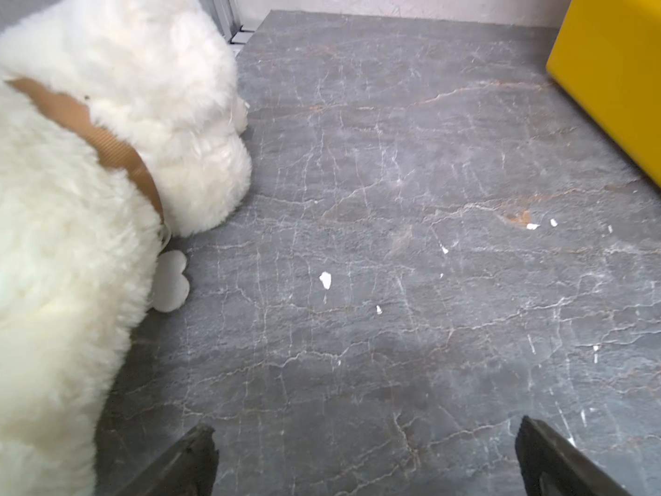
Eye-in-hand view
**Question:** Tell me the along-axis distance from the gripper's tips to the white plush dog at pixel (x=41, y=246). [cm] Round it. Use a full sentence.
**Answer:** The fingertips would draw even with the white plush dog at pixel (x=41, y=246) after a forward move of 3 centimeters.

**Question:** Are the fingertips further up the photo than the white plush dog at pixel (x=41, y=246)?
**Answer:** No.

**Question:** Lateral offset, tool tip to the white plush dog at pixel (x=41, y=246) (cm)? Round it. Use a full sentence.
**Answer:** For the fingers to line up with the white plush dog at pixel (x=41, y=246), the hand should shift 11 centimeters left.

